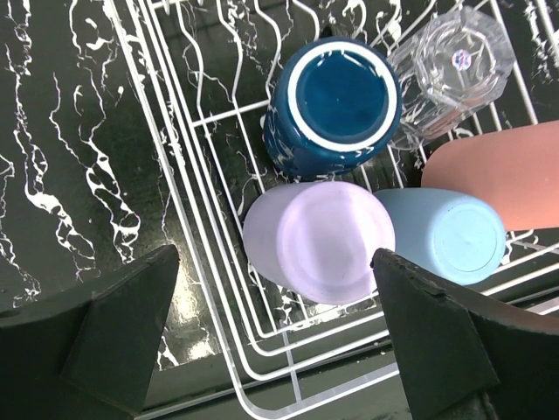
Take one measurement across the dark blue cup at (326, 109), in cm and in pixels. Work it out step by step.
Real size ≈ 7.9 cm
Endpoints: (275, 90), (392, 133)
Apparent size = √((392 − 275)² + (133 − 90)²) = 125 px
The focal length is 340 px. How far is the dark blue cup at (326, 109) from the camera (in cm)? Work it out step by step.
Depth = focal length × real size / apparent size = 340 × 7.9 / 125 = 21.5 cm
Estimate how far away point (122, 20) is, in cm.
31.4
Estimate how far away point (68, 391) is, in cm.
7.3
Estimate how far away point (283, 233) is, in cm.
16.4
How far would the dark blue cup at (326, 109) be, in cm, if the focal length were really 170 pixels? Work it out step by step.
Depth = focal length × real size / apparent size = 170 × 7.9 / 125 = 10.7 cm
